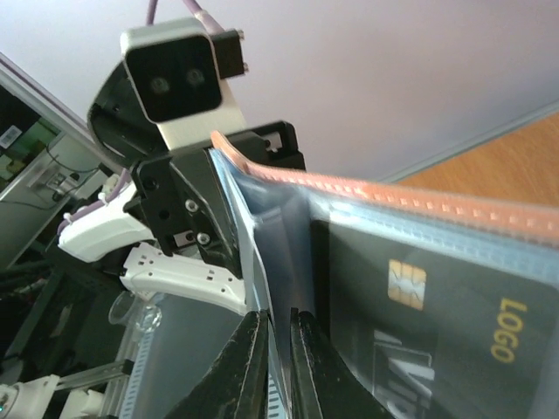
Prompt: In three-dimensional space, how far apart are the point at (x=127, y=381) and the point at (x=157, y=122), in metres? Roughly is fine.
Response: 0.78

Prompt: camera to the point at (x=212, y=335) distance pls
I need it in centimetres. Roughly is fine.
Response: 70

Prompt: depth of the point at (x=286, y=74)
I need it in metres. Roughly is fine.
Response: 0.59

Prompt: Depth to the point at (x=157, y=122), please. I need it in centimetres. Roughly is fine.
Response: 18

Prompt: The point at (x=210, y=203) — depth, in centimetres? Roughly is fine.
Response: 16

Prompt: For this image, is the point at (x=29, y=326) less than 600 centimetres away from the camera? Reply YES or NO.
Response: YES

